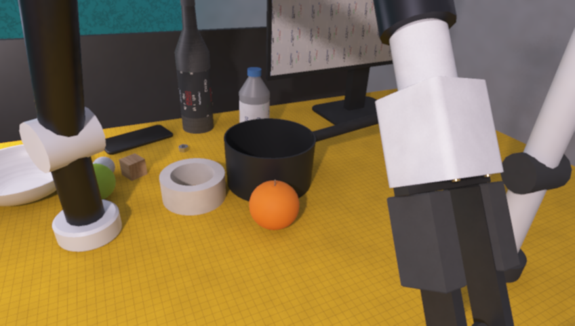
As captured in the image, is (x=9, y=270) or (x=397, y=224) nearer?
(x=397, y=224)

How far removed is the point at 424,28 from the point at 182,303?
420mm

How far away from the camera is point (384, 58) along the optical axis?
1019 mm

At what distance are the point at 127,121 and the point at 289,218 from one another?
0.782 m

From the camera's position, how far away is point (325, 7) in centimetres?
85.7

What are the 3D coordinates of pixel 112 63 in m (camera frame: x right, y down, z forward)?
(-0.493, -0.279, 1.060)

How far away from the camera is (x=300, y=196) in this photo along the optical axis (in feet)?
2.287

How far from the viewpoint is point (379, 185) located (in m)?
0.745

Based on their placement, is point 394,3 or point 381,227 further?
point 381,227

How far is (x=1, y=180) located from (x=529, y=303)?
88.1 centimetres

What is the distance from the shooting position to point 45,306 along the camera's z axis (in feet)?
1.544

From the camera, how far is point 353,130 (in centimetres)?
73.7

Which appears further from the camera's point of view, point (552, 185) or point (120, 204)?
point (120, 204)

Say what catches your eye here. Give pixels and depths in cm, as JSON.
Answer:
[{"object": "monitor", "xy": [327, 49], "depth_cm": 91.2}, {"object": "phone", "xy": [136, 139], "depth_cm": 85.5}, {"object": "bottle", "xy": [193, 75], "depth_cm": 84.0}, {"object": "cube", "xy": [133, 166], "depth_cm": 71.4}]

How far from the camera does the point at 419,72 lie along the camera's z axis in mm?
251

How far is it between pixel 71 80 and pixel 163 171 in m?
0.256

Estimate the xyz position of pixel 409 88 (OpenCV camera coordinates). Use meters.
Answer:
(0.079, -0.048, 0.246)

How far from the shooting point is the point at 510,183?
1.579 ft
